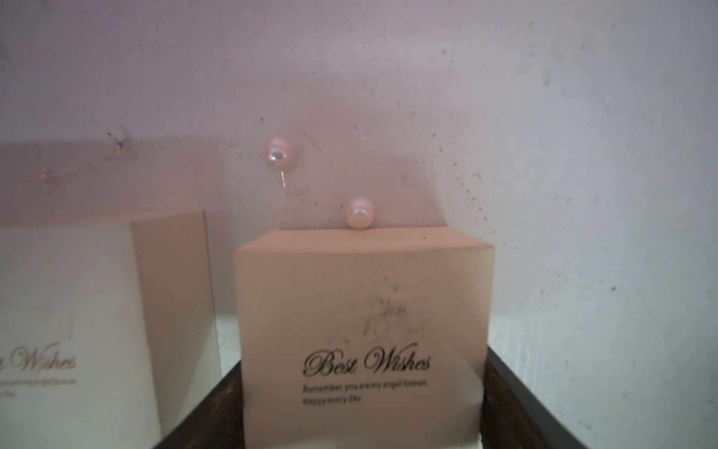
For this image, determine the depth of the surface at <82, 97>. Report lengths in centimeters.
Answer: The surface at <82, 97> appears at a camera distance of 10.3 centimeters.
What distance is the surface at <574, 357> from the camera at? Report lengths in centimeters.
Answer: The surface at <574, 357> sits 11.9 centimeters from the camera.
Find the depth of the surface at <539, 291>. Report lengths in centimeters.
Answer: The distance from the camera to the surface at <539, 291> is 11.4 centimeters.
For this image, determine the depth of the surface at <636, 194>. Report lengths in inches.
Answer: Along the camera's viewing axis, the surface at <636, 194> is 4.3 inches out.
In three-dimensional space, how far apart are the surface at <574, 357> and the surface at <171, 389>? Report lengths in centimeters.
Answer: Taking depth into account, the surface at <574, 357> and the surface at <171, 389> are 17.1 centimeters apart.
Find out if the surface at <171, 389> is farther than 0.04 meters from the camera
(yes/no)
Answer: Yes
